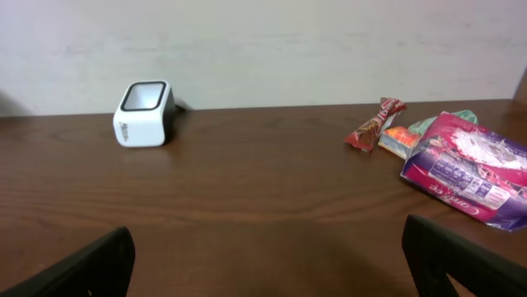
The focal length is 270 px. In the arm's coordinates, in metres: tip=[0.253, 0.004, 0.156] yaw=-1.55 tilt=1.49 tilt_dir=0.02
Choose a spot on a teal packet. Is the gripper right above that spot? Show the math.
Teal packet: at (417, 128)
Spot straight below the gripper: below the image
Gap right in the image ~ 0.256 m
Gap up in the image ~ 0.337 m
Image right, in the arm's axes = (cos(yaw), sin(yaw)) = (cos(-1.55), sin(-1.55)) = (0.021, -1.000)
Image up, in the arm's axes = (-sin(yaw), cos(yaw)) = (1.000, 0.021)
Move = gap right * image right + gap up * image up = 0.256 * (0.021, -1.000) + 0.337 * (1.000, 0.021) = (0.342, -0.249) m
New position = tip + move = (0.253, 0.004) + (0.342, -0.249) = (0.595, -0.245) m
Distance to move = sqrt(0.342**2 + (-0.249)**2) = 0.423 m
Lined up (within 0.02 m)? 0.423 >= 0.02, so no
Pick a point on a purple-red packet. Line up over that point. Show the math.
Purple-red packet: at (465, 165)
Spot straight below the gripper: below the image
Gap right in the image ~ 0.226 m
Gap up in the image ~ 0.185 m
Image right, in the arm's axes = (cos(yaw), sin(yaw)) = (cos(-1.55), sin(-1.55)) = (0.021, -1.000)
Image up, in the arm's axes = (-sin(yaw), cos(yaw)) = (1.000, 0.021)
Move = gap right * image right + gap up * image up = 0.226 * (0.021, -1.000) + 0.185 * (1.000, 0.021) = (0.190, -0.222) m
New position = tip + move = (0.253, 0.004) + (0.190, -0.222) = (0.443, -0.218) m
Distance to move = sqrt(0.190**2 + (-0.222)**2) = 0.292 m
Lined up already (within 0.02 m)? 0.292 >= 0.02, so no
